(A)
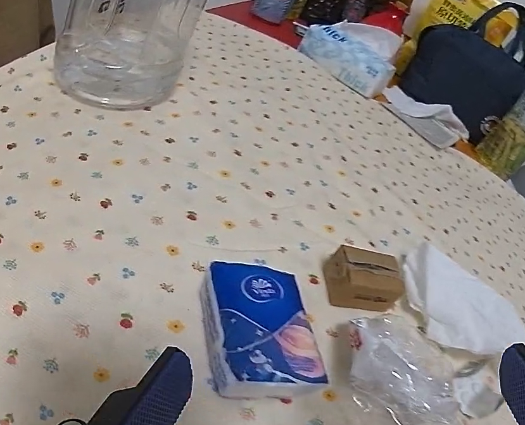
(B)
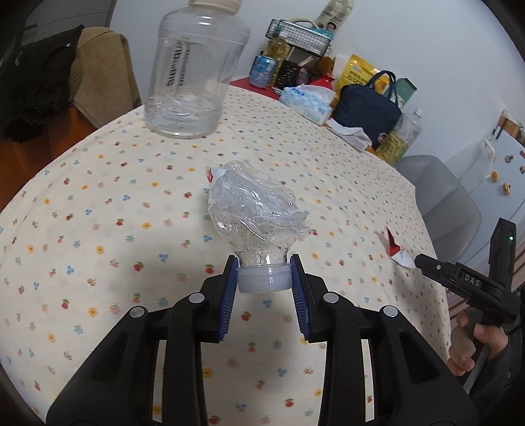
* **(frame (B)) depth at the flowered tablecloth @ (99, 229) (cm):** 12.9
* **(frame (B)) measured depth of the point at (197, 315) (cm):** 6.8
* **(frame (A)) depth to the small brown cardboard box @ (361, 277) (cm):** 23.3
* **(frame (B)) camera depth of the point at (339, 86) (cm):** 67.1
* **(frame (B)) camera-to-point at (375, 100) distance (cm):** 52.6
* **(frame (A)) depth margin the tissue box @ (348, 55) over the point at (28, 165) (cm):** 30.7
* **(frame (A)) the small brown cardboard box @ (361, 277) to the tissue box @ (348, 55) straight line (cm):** 40.8
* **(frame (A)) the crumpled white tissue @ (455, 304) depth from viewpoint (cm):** 24.7
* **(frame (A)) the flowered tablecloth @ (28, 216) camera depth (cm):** 19.9
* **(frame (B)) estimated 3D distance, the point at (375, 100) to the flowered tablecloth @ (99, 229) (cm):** 75.9
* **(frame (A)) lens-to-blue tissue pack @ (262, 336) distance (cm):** 18.0
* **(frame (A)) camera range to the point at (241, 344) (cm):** 17.2
